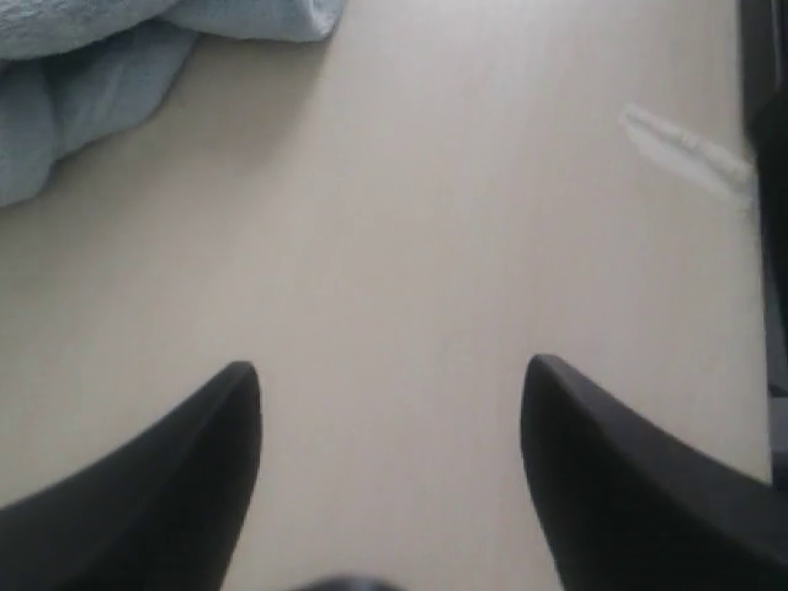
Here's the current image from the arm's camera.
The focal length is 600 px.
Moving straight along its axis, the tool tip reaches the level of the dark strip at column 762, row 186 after 14.1cm.
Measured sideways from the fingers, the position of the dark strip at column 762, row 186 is 14.8cm right.
